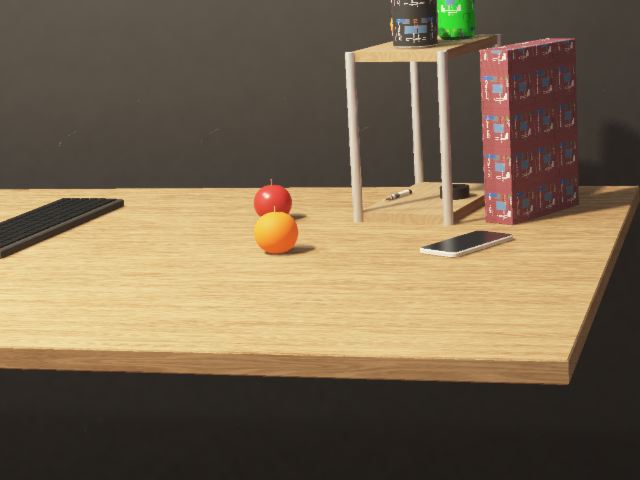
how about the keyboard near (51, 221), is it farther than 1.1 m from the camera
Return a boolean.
True

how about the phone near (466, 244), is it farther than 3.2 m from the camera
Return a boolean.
False

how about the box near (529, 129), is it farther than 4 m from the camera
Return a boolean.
False

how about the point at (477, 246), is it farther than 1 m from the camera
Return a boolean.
True

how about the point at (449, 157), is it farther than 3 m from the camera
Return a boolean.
False

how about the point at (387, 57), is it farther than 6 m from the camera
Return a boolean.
False

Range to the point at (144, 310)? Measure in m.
2.10 m.

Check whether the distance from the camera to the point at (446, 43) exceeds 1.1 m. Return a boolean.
True

